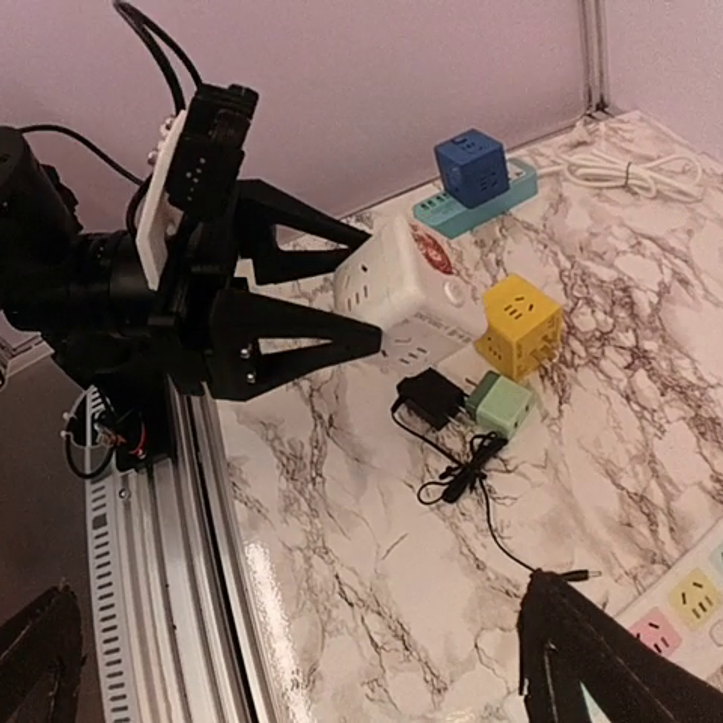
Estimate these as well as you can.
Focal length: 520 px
> From the fingertips, how far forward (along the gripper axis) is the black adapter? I need it in m. Digits only.
0.306
> How far must the arm move sideways so the gripper is aligned with the yellow cube seen at column 524, row 320? I need it in m. Digits only. Positive means right.
+0.190
> How far does the TCP still need to travel forward to reach the level of the yellow cube seen at column 524, row 320? I need it in m. Digits only.
0.303
> Which side of the fingers is the black adapter on, and how far over? I need it in m. Digits only. Count right as positive.
+0.115
